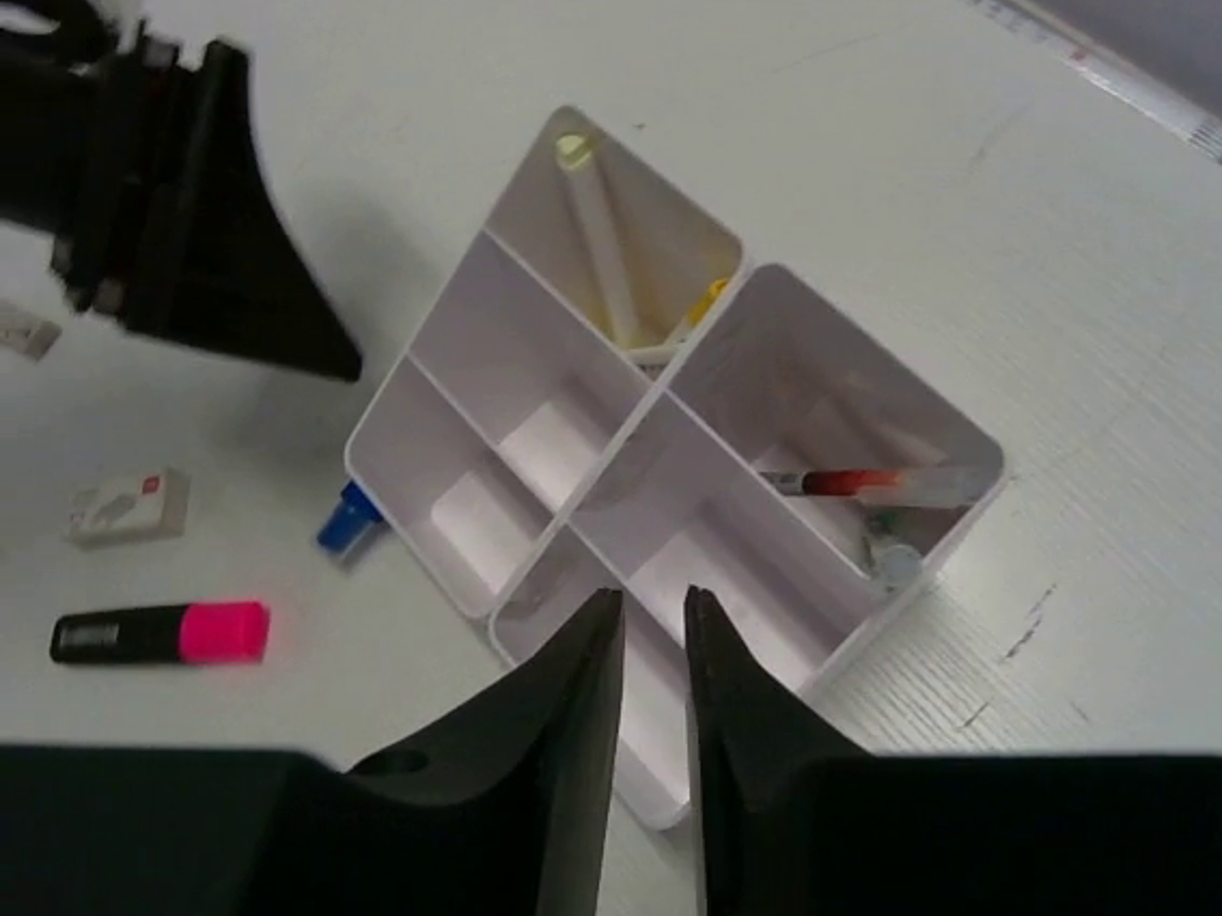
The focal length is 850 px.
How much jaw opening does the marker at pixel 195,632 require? 2.6 centimetres.
